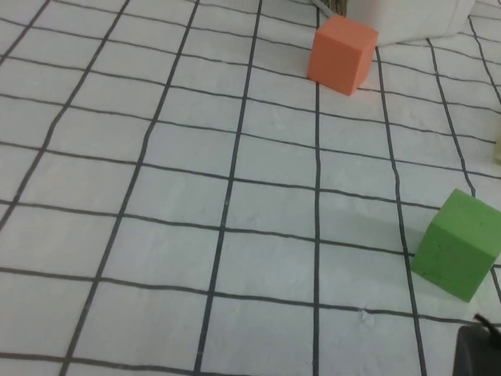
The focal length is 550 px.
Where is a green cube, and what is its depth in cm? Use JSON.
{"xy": [462, 244], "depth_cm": 26.1}
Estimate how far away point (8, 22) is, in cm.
36.7
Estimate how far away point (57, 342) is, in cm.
21.8
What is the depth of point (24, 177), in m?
0.275
